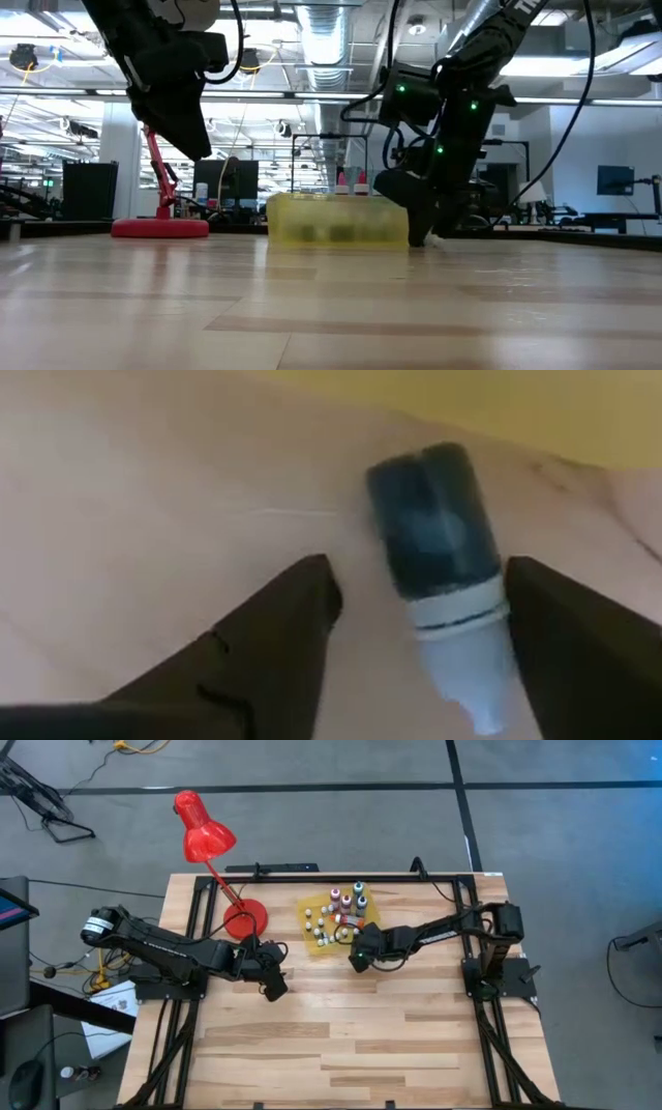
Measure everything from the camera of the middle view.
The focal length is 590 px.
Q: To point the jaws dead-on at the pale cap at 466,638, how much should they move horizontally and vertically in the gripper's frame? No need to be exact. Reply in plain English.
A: You'd go 6 millimetres to the right and 1 millimetre down.
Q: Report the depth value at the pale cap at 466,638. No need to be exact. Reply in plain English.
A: Estimated at 93 millimetres.
